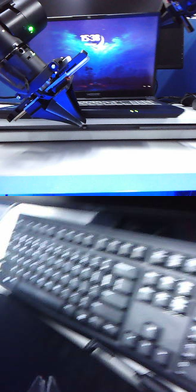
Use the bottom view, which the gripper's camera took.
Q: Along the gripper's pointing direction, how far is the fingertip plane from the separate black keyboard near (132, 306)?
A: 17 cm
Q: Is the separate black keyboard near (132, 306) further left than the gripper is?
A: No
